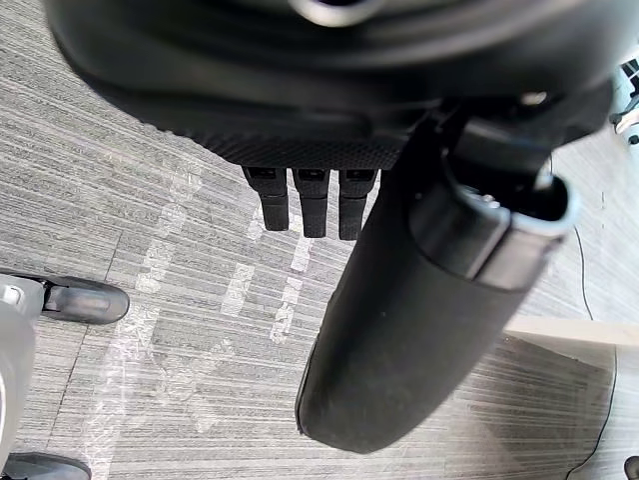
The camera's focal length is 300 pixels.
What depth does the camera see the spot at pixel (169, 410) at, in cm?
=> Somewhere near 54.3 cm.
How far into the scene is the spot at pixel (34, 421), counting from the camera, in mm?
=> Around 443 mm.
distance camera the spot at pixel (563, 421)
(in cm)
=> 116.4 cm, roughly.
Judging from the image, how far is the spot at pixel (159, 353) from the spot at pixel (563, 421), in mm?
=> Around 1446 mm.
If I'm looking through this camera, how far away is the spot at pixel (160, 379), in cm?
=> 54.2 cm, roughly.
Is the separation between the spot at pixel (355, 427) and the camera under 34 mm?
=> no
